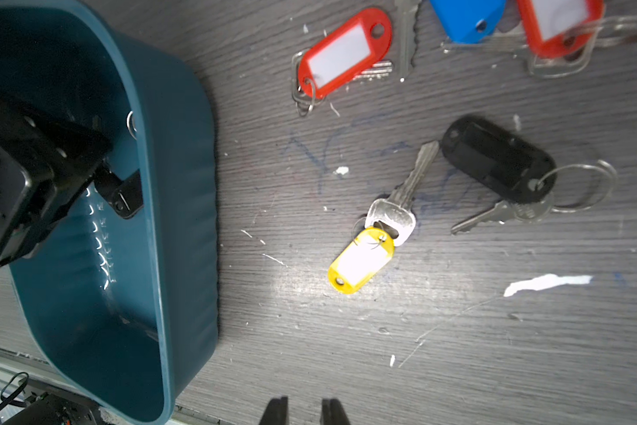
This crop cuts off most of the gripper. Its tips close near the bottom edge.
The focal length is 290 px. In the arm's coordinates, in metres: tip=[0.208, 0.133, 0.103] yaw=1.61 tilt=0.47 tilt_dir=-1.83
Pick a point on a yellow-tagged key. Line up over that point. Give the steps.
Yellow-tagged key: at (367, 254)
Going straight down, the gripper lands at: (383, 285)
Gap right in the picture: about -0.009 m
Gap up in the picture: about 0.019 m
Picture right, in the arm's axes = (cos(yaw), sin(yaw)) = (cos(1.61), sin(1.61)) = (-0.039, 0.999)
Picture up, in the arm's axes = (-sin(yaw), cos(yaw)) = (-0.999, -0.039)
Move = gap right * picture right + gap up * picture up = -0.009 * (-0.039, 0.999) + 0.019 * (-0.999, -0.039) = (-0.019, -0.010) m
New position = tip + move = (0.208, 0.133) + (-0.019, -0.010) = (0.189, 0.123) m
Length of the move = sqrt((-0.019)^2 + (-0.010)^2) = 0.021 m
Lined up already (within 0.02 m)? 0.021 >= 0.02, so no
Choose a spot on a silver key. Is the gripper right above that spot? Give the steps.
Silver key: at (390, 211)
Going straight down, the gripper lands at: (383, 285)
Gap right in the picture: about 0.001 m
Gap up in the picture: about 0.043 m
Picture right, in the arm's axes = (cos(yaw), sin(yaw)) = (cos(1.61), sin(1.61)) = (-0.039, 0.999)
Picture up, in the arm's axes = (-sin(yaw), cos(yaw)) = (-0.999, -0.039)
Move = gap right * picture right + gap up * picture up = 0.001 * (-0.039, 0.999) + 0.043 * (-0.999, -0.039) = (-0.043, -0.001) m
New position = tip + move = (0.208, 0.133) + (-0.043, -0.001) = (0.165, 0.132) m
Length of the move = sqrt((-0.043)^2 + (-0.001)^2) = 0.043 m
Lined up (within 0.02 m)? 0.043 >= 0.02, so no
